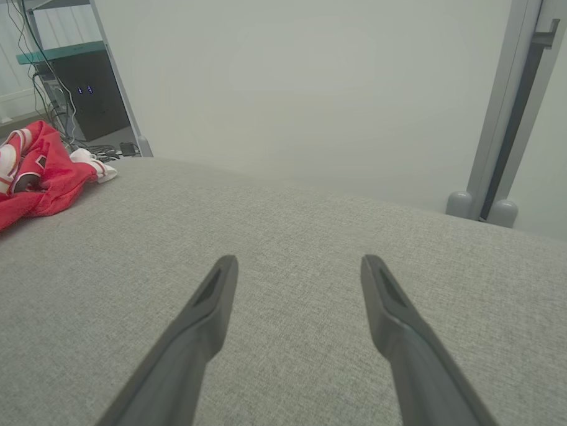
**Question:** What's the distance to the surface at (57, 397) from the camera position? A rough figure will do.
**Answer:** The depth of the surface at (57, 397) is 152 mm.

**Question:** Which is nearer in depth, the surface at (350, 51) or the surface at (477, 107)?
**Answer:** Comparing how far the surface at (350, 51) and the surface at (477, 107) are from the camera, the nearer is the surface at (477, 107).

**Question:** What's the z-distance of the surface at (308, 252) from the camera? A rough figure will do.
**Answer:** The z-distance from the camera to the surface at (308, 252) is 236 mm.

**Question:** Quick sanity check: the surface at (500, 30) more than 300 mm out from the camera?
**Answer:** Yes

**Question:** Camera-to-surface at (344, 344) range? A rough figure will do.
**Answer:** The camera sees the surface at (344, 344) at a depth of 160 mm.

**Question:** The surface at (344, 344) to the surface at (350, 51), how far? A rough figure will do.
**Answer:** Measured in 3D, the distance from the surface at (344, 344) to the surface at (350, 51) is 538 mm.

